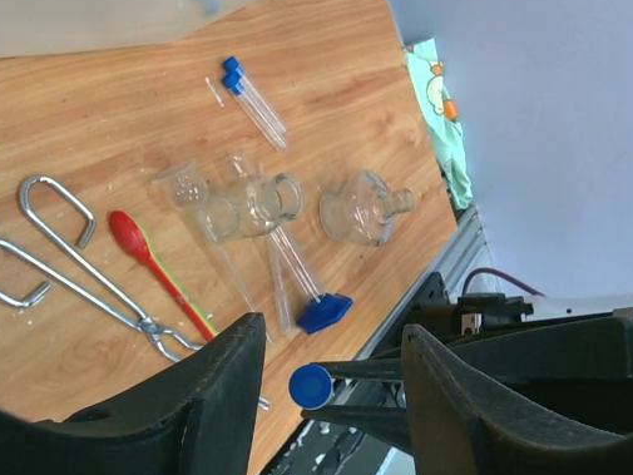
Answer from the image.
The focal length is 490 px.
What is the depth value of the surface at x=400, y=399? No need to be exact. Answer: 56 cm
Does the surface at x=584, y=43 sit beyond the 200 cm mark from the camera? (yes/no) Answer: no
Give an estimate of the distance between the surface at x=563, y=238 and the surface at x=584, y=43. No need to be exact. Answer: 30 cm
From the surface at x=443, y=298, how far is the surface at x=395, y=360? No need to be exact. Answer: 51 cm
